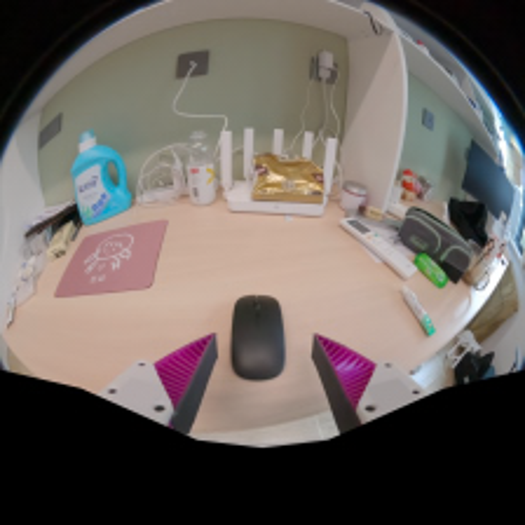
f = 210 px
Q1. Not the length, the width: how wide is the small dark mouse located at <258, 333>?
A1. 5.3 centimetres.

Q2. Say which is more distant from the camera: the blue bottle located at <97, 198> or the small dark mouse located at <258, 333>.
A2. The blue bottle.

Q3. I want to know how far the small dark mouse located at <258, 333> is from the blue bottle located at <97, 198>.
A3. 54.2 centimetres.

